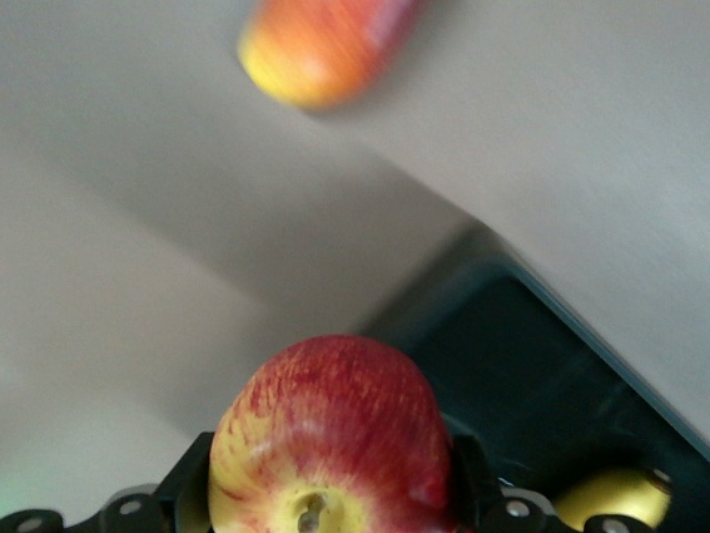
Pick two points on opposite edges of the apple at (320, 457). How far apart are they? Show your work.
Physical size ≈ 6.5 cm
Endpoints: (209, 457), (450, 457)
Apparent size = 450 - 209 = 241 px
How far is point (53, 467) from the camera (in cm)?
39.0
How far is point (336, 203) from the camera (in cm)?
28.0
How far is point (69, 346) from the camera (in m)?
0.344
